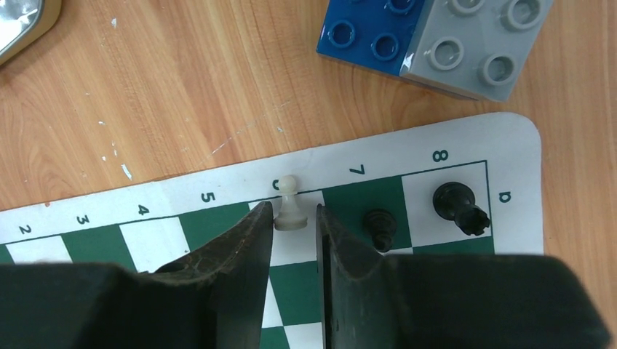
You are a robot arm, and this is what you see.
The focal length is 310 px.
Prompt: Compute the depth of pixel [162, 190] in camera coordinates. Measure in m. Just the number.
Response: 0.157

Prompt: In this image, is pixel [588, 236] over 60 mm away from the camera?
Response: yes

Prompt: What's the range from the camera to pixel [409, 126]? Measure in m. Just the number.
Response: 0.138

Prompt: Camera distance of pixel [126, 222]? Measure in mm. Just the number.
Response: 165

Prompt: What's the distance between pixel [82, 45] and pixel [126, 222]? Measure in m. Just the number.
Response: 0.089

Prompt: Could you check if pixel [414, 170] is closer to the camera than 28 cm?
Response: yes

